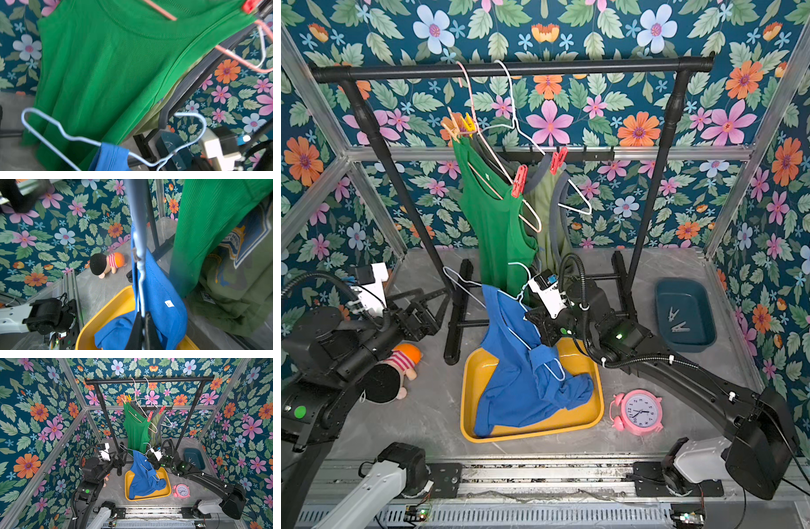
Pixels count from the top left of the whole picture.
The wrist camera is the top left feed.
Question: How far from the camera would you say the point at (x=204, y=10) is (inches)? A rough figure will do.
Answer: 9 in

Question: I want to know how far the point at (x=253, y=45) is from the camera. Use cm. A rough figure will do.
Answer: 78 cm

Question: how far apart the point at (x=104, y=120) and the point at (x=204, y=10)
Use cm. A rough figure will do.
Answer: 25 cm

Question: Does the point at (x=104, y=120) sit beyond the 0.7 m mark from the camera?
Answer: no

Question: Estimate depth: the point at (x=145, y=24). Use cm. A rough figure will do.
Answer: 25 cm

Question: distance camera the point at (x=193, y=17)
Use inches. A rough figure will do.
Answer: 9 in

